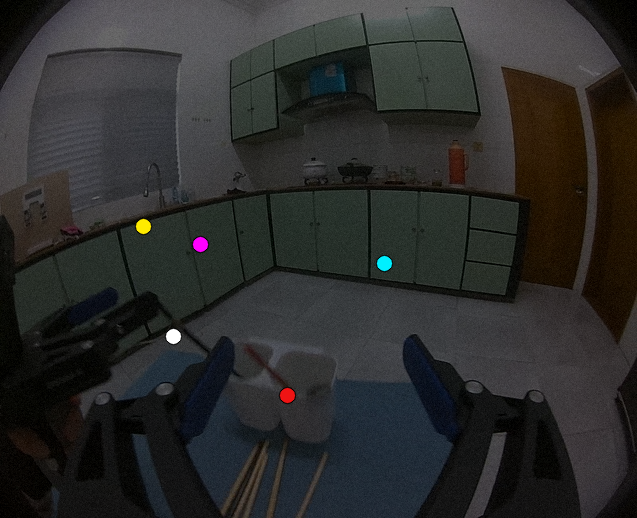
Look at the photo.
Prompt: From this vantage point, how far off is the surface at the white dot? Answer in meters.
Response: 1.35 metres.

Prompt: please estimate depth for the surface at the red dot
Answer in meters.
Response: 0.23 metres.

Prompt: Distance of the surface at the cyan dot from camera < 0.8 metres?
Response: No

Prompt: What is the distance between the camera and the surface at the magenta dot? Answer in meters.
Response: Approximately 1.54 metres.

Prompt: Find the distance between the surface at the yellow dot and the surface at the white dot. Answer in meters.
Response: Roughly 0.71 metres in a straight line.

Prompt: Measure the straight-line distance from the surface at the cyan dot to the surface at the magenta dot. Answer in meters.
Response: Roughly 1.36 metres in a straight line.

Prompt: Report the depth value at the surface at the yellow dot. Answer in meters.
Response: 1.15 metres or so.

